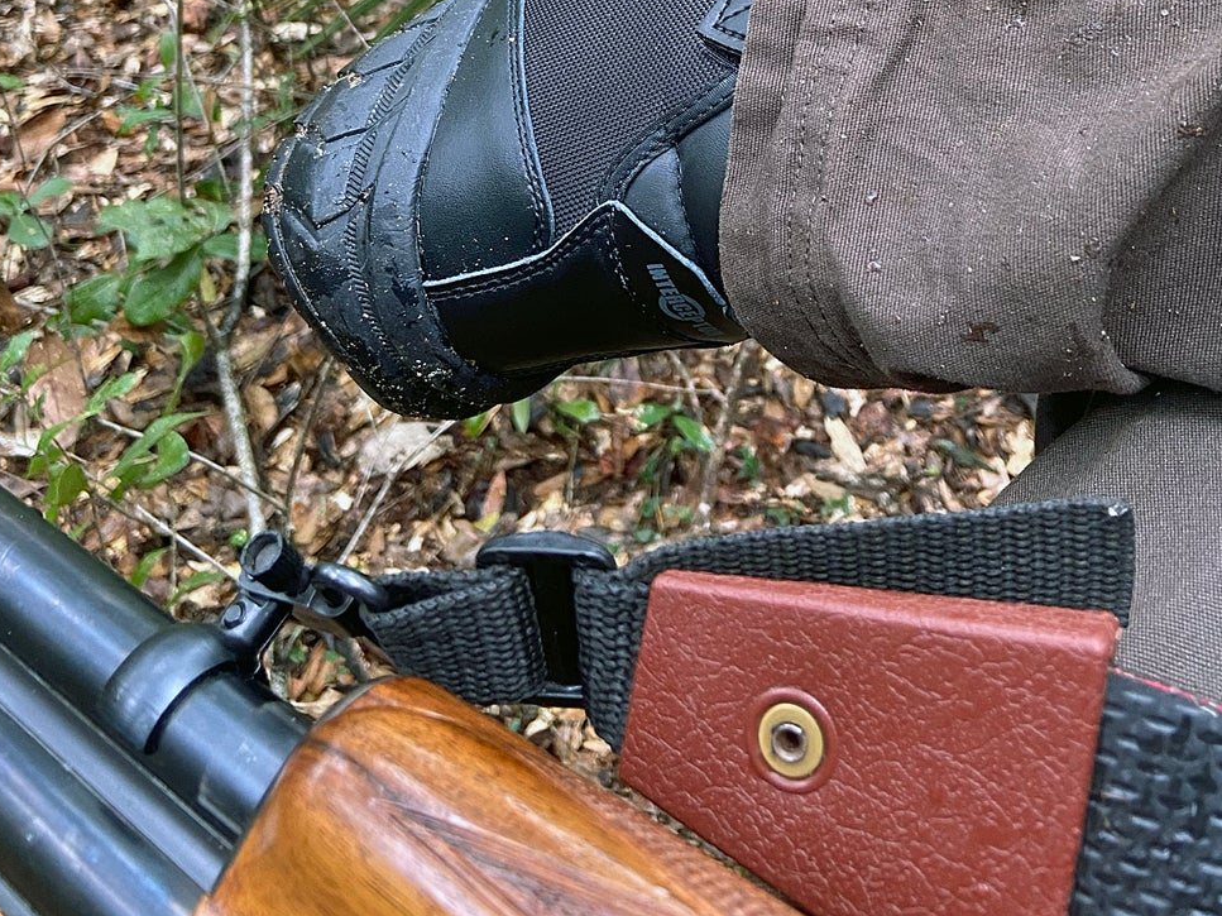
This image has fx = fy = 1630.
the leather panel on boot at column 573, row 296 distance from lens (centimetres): 53
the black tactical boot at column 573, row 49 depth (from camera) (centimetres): 53
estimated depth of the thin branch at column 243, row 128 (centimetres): 75
